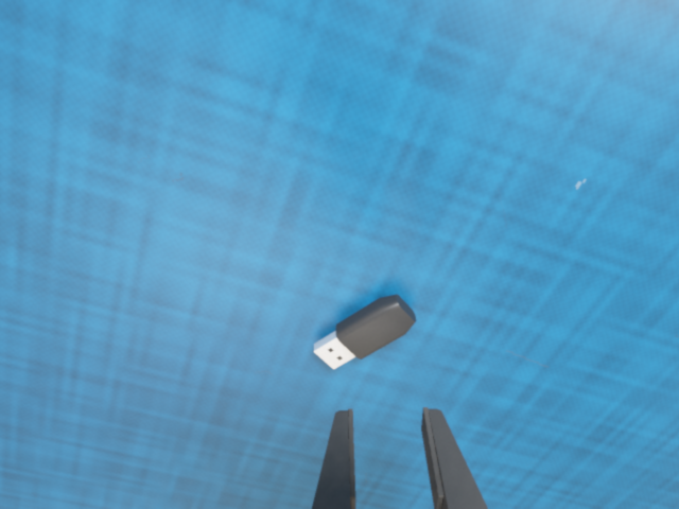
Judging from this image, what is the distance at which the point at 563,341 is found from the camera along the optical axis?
0.206m

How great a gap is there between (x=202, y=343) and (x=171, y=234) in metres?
0.049

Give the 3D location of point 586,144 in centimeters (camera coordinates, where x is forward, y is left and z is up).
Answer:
(16.2, -7.4, 3.3)

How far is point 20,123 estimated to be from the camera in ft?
0.522

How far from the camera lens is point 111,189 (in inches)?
6.74

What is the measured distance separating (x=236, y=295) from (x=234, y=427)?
0.074 m

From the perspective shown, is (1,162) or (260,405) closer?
(1,162)

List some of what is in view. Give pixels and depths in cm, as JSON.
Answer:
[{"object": "USB stick", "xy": [366, 331], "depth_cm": 19.2}]

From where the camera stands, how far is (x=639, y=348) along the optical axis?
0.682 ft

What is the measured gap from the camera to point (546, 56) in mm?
148

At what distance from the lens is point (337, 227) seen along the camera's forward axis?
7.03 inches

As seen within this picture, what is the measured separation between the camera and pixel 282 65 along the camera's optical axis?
0.149m

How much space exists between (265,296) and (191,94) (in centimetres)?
7.5

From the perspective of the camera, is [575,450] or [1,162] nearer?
[1,162]

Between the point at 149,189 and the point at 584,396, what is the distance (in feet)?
0.617

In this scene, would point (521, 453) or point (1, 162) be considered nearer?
point (1, 162)

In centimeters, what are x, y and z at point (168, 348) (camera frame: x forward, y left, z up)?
(20.9, 6.7, -3.7)

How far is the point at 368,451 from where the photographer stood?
24.4 cm
